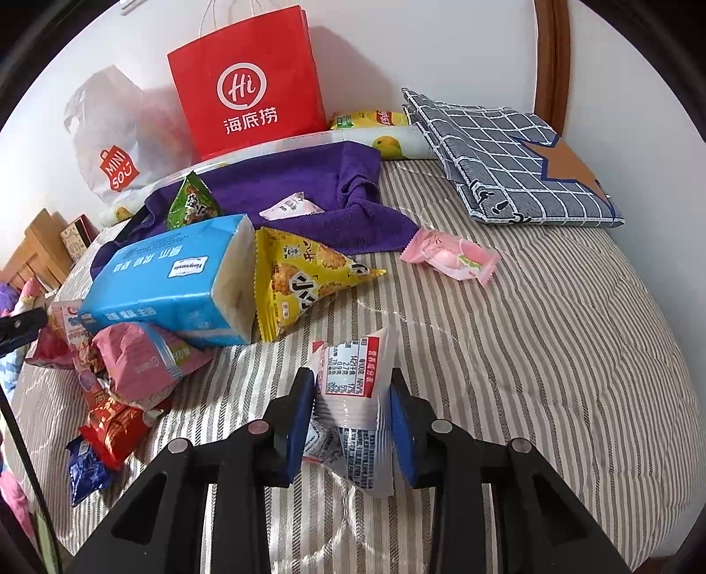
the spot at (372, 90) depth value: 391 mm
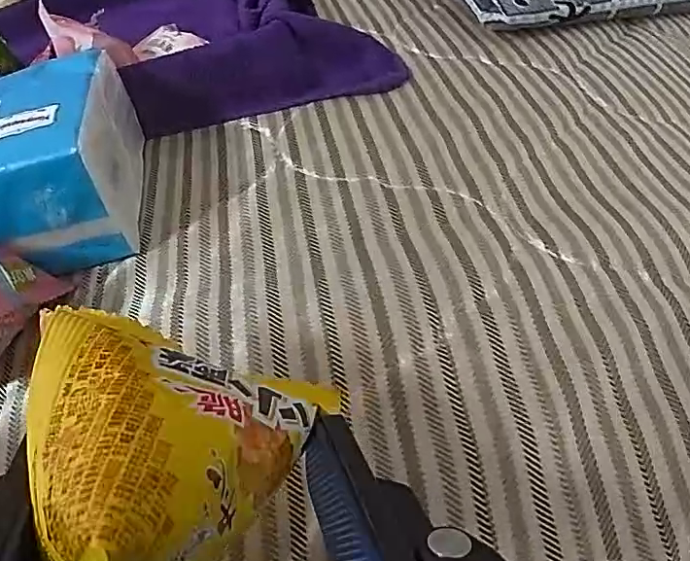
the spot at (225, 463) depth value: 96 mm
